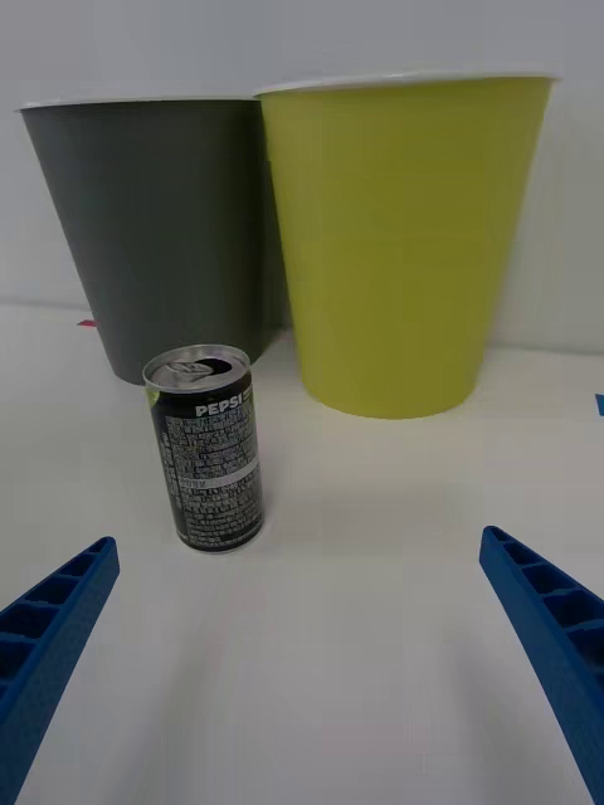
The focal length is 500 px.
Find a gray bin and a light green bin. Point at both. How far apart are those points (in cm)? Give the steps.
Gray bin: at (164, 233), depth ≈ 38.0 cm
Light green bin: at (397, 240), depth ≈ 31.6 cm
Offset across the image ≈ 16.9 cm
Depth offset = 38.0 - 31.6 = 6.4 cm
Straight-line distance = √(offset across the image² + depth offset²) = √(16.9² + 6.4²) = 18.1 cm
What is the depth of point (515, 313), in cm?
48.7
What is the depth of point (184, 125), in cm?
33.9
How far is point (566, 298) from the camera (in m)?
0.463
